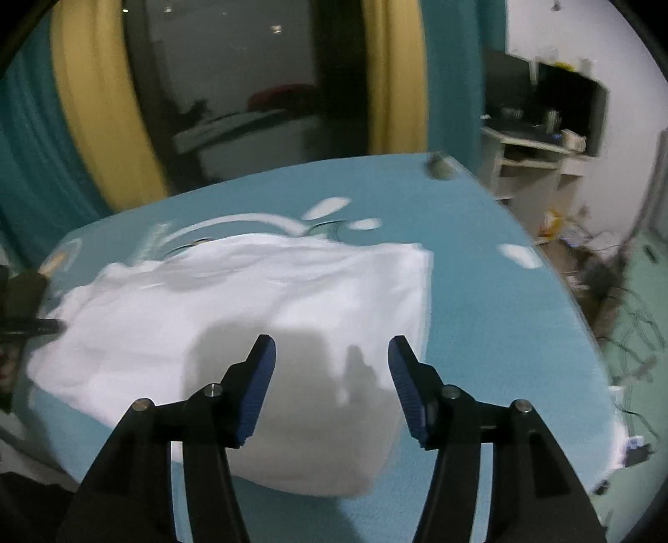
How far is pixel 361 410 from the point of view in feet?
0.468

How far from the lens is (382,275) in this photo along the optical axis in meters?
0.215

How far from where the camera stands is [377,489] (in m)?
0.107

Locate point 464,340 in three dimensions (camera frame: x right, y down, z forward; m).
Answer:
(0.102, 0.047, 0.166)

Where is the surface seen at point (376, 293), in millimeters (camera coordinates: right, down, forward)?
(41, 14, 205)

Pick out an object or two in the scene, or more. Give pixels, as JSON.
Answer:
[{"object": "dark window", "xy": [250, 84]}]

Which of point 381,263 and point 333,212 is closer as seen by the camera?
point 381,263

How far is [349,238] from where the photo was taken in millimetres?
272

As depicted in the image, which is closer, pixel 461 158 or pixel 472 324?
pixel 472 324

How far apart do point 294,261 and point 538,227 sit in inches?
54.18

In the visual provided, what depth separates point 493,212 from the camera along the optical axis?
0.285 metres

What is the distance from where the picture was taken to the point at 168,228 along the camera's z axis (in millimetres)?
363

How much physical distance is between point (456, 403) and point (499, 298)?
167 millimetres

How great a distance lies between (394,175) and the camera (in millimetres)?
381

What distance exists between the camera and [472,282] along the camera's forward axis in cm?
20.7

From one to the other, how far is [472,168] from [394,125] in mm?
360

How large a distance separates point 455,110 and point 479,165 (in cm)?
24.9

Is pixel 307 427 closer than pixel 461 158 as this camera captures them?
Yes
